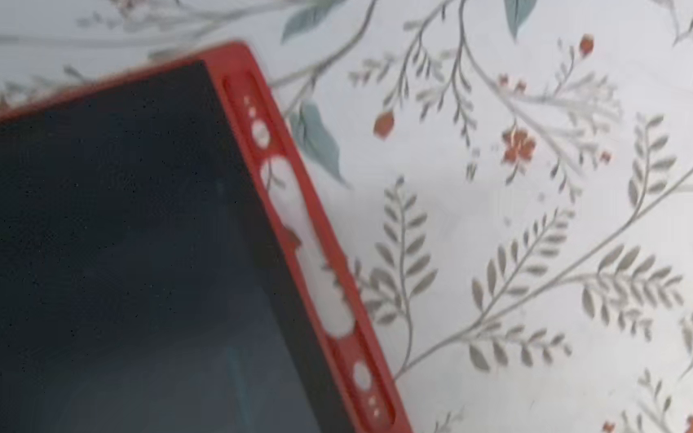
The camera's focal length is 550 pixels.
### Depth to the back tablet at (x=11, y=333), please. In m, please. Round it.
0.19 metres

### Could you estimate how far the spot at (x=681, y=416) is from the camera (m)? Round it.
0.15 metres

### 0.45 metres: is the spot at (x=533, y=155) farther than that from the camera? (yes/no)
no

